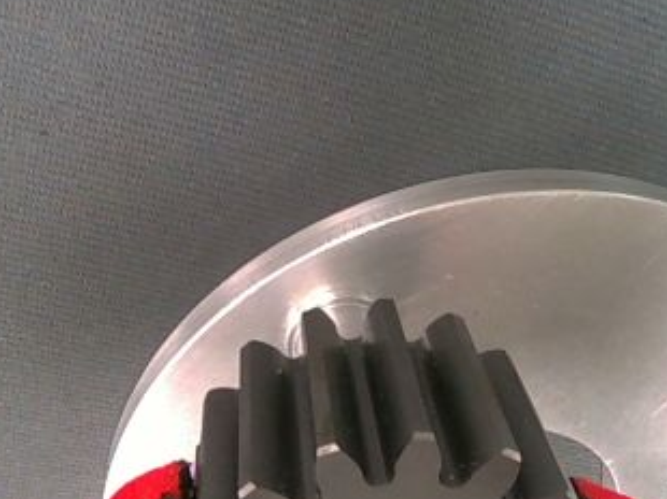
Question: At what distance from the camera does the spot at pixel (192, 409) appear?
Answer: 13.1 cm.

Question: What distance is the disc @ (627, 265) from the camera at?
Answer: 12.9 cm.

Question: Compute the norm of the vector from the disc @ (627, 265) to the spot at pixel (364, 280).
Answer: 4.0 cm.

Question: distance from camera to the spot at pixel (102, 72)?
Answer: 11.0 cm.

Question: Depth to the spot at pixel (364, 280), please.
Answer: 12.3 cm.

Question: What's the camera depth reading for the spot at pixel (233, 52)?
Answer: 11.2 cm.

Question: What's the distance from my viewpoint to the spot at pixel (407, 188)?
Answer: 12.5 cm.

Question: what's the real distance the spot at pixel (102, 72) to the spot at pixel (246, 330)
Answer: 4.2 cm.

